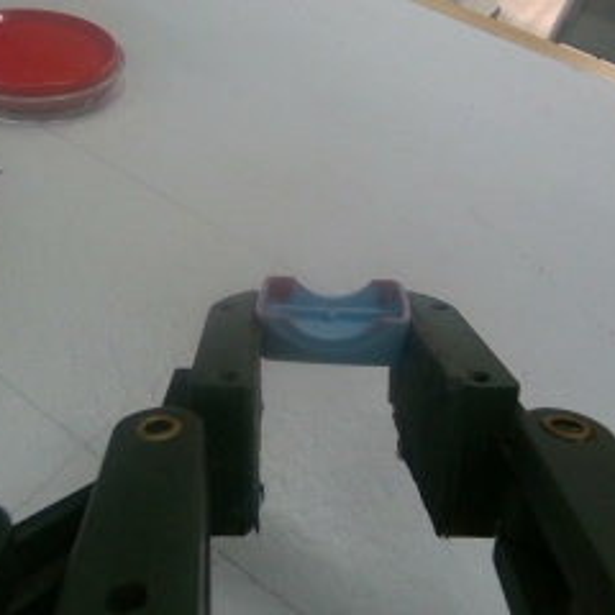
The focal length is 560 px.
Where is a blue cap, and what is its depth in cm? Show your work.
Position in the image: (331, 319)
Edge pixels: (259, 319), (408, 323)
Apparent size = √((408 − 259)² + (323 − 319)²) = 149 px
True size ≈ 2.2 cm
Distance from the camera = focal length × true size ÷ apparent size = 560 × 2.2 ÷ 149 = 8.3 cm
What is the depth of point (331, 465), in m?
0.151
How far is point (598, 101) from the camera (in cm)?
33.9
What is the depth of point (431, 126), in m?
0.284
